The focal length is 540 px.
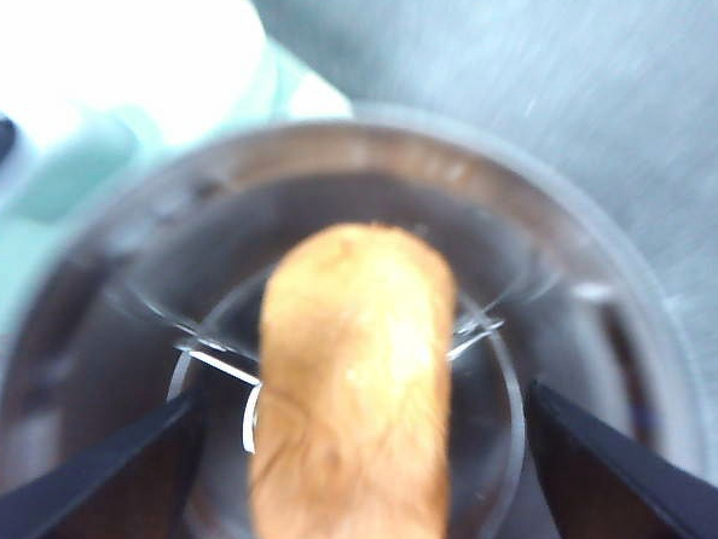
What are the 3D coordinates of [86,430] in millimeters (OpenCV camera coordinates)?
(-70, 42, 142)

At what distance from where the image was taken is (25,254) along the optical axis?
16.6 centimetres

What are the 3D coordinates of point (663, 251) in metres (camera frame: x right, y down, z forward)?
(0.147, -0.008, 0.263)

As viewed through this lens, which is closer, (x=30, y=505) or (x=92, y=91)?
(x=30, y=505)

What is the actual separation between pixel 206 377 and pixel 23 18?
4.94 inches

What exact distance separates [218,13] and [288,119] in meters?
0.08

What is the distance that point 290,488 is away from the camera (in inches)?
4.73

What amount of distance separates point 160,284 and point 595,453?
0.366 feet

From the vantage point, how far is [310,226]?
148 millimetres

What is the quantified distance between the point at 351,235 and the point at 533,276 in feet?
0.15

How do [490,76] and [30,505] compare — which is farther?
[490,76]

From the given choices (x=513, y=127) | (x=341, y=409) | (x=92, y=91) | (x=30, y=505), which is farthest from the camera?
(x=513, y=127)

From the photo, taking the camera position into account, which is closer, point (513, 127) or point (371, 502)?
point (371, 502)

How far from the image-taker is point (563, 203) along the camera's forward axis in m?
0.12

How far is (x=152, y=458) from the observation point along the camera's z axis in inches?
3.80

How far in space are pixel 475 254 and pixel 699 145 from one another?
19.6 cm

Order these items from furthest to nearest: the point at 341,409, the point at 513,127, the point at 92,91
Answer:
the point at 513,127, the point at 92,91, the point at 341,409

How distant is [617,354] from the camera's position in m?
0.12

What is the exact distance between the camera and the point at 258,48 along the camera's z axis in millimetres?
178

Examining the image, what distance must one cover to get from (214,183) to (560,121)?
19.8 centimetres

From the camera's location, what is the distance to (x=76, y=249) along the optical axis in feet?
0.39

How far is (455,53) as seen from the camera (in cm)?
27.0

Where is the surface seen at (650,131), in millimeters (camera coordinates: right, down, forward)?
(143, -68, 267)
